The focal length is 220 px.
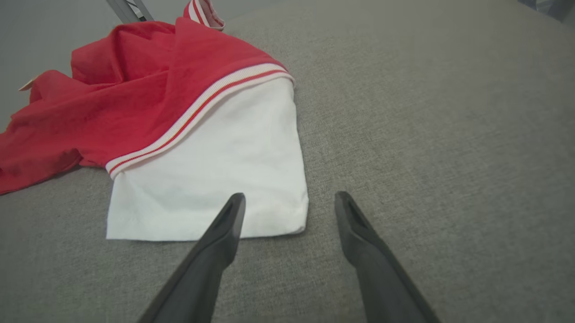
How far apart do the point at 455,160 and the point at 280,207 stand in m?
0.097

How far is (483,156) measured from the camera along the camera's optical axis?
114 mm

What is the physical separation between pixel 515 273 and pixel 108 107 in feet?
0.901

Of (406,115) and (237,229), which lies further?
(406,115)

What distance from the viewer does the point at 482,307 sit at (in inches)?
3.37

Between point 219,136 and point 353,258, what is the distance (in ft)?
0.380

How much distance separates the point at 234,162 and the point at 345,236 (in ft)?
0.285

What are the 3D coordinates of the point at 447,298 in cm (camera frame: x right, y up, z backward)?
(6.7, -5.1, -9.0)

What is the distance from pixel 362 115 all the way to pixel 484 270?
0.339ft

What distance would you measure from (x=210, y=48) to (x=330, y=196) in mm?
145

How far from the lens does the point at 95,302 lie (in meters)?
0.126

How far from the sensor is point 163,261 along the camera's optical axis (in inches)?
5.02

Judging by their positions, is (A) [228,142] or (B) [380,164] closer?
(B) [380,164]

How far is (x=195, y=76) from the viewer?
0.161 m

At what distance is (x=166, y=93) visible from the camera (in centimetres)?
15.8

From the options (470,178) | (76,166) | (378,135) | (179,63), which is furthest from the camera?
(76,166)

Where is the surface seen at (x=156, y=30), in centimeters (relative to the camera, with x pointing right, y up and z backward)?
(-13.8, 15.5, -22.7)

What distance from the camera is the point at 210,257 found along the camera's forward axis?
71mm

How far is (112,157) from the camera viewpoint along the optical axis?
0.159 m

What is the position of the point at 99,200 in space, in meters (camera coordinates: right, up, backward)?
(-0.145, -0.017, -0.165)

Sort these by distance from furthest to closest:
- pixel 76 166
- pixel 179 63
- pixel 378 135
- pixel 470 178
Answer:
pixel 76 166, pixel 179 63, pixel 378 135, pixel 470 178

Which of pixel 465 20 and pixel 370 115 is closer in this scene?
pixel 370 115

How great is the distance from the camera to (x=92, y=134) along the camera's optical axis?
0.588ft
